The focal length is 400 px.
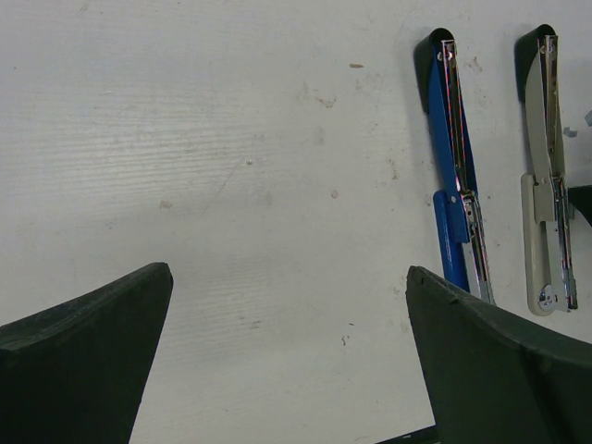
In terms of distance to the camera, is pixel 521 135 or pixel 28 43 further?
pixel 521 135

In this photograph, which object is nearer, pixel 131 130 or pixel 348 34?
pixel 131 130

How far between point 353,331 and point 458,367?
0.268 m

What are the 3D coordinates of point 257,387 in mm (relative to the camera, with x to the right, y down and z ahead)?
(-32, 139, 335)

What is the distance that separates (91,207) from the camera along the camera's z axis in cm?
28.6

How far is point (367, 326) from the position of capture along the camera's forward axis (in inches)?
14.27

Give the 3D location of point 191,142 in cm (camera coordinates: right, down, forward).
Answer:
(-7.8, -6.0, 30.4)

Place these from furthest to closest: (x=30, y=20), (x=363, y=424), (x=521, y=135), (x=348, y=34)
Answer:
(x=521, y=135) → (x=363, y=424) → (x=348, y=34) → (x=30, y=20)

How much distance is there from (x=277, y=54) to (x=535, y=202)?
29.2 cm

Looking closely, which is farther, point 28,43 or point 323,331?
point 323,331

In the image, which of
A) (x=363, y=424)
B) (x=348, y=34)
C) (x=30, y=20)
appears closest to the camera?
(x=30, y=20)

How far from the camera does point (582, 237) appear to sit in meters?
0.437

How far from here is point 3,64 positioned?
26.3 centimetres

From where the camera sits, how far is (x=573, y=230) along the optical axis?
43.2 centimetres

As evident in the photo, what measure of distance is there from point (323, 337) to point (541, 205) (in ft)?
0.834

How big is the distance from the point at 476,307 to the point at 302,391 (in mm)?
282

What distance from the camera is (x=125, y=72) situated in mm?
286

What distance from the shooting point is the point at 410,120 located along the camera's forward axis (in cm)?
36.0

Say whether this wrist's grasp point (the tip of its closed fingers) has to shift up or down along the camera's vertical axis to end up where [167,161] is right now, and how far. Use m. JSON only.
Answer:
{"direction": "up", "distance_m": 0.064}

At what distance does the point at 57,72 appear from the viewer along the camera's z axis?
273 millimetres

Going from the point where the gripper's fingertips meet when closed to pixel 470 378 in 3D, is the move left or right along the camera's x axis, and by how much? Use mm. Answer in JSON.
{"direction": "right", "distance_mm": 44}

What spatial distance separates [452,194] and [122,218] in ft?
0.900

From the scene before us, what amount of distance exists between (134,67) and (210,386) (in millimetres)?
250

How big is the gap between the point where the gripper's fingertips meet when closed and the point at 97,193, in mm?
199

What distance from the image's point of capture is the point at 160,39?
0.291 m

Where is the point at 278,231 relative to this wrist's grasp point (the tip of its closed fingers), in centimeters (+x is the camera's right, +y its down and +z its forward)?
(-1.1, -1.1, 18.1)

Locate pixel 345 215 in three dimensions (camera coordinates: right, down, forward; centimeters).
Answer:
(4.3, -0.5, 34.7)
